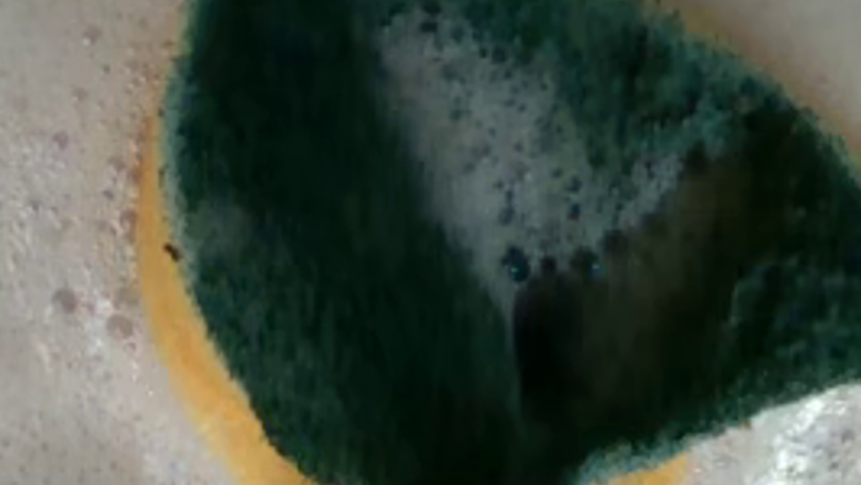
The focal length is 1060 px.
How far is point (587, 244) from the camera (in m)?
0.077
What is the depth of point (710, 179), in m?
0.078
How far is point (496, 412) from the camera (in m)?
0.076
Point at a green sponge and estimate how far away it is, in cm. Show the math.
Location: (548, 250)
Endpoints: (172, 88), (800, 396)
Size in the image = sqrt((800 - 172)^2 + (396 - 88)^2) = 699 px
Physical size ≈ 5.2 cm
Depth = focal length * physical size / size in the image = 1060 * 5.2 / 699 = 7.9 cm
